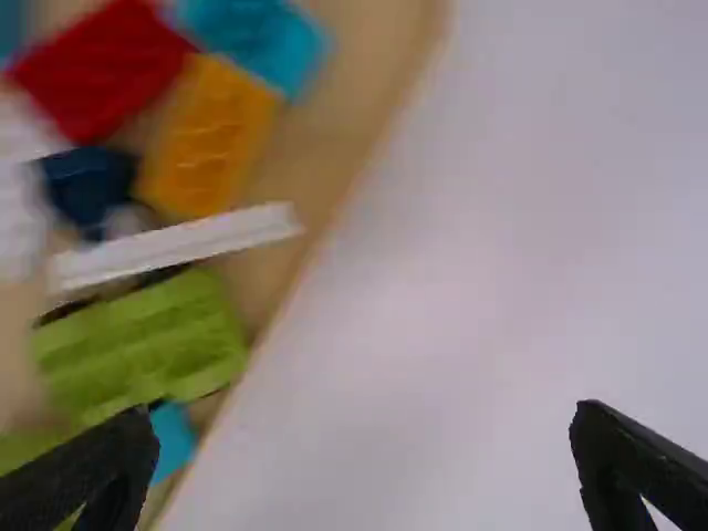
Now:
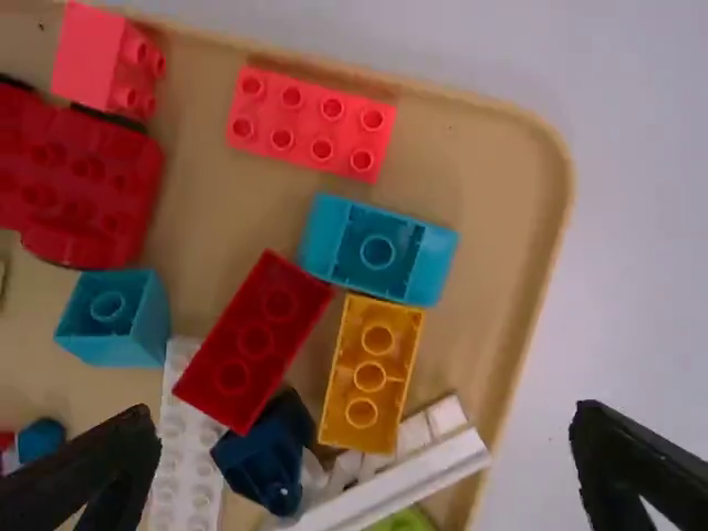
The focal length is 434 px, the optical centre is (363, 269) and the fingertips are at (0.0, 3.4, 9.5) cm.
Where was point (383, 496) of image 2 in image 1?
[187, 242]
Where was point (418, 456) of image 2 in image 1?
[225, 215]
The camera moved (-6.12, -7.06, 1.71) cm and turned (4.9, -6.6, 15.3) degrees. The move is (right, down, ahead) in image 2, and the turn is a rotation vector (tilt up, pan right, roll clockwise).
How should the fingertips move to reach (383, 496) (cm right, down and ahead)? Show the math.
In image 1: (187, 242)
Lens distortion: small
Without the rotation = (187, 242) rotated by (-4.9, 6.6, -15.3) degrees = (246, 318)
Disparity in y = 318 - 496 = -178 px
Pixels from centre = 318 - 269 = 49 px
Depth = (focal length · move down - pixels from centre · move ahead) / disparity = (434 · (-7.06) - 49 · 1.71) / (-178) = (-3064.04 - 83.79) / (-178) = -3147.83 / (-178) = 17.7 cm
Right of the camera = (x - centre x) · depth / focal length = (383 - 363) · 17.7 / 434 = 0.8 cm
Down from the camera = (y - centre y) · depth / focal length = (496 - 269) · 17.7 / 434 = 9.3 cm
From the fingertips = (right, down, depth) - fingertips = (0.8, 9.3, 17.7) - (0.0, 3.4, 9.5) = (0.8, 5.9, 8.2) cm
Is that point where the fingertips would close? no
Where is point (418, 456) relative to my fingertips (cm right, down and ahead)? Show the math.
In image 1: (225, 215)
Lens distortion: small
Without the rotation = (225, 215) rotated by (-4.9, 6.6, -15.3) degrees = (274, 283)
Disparity in y = 283 - 456 = -173 px
Pixels from centre = 283 - 269 = 14 px
Depth = (focal length · move down - pixels from centre · move ahead) / disparity = (434 · (-7.06) - 14 · 1.71) / (-173) = (-3064.04 - 23.94) / (-173) = -3087.98 / (-173) = 17.8 cm
Right of the camera = (x - centre x) · depth / focal length = (418 - 363) · 17.8 / 434 = 2.3 cm
Down from the camera = (y - centre y) · depth / focal length = (456 - 269) · 17.8 / 434 = 7.7 cm
From the fingertips = (right, down, depth) - fingertips = (2.3, 7.7, 17.8) - (0.0, 3.4, 9.5) = (2.3, 4.3, 8.3) cm
Is that point where the fingertips would close? no
